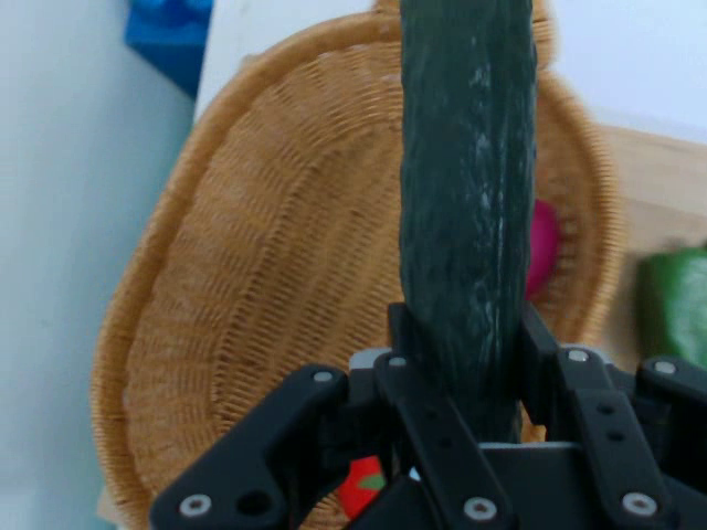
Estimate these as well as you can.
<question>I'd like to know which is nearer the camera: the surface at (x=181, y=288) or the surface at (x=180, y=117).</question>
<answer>the surface at (x=181, y=288)</answer>
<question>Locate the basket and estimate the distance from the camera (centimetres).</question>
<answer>(x=244, y=287), 46.1 centimeters</answer>
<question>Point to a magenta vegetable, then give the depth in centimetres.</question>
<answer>(x=541, y=248), 38.8 centimeters</answer>
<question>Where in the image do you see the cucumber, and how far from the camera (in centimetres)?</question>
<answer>(x=470, y=199), 16.4 centimeters</answer>
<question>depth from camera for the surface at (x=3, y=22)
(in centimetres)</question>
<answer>55.6 centimeters</answer>
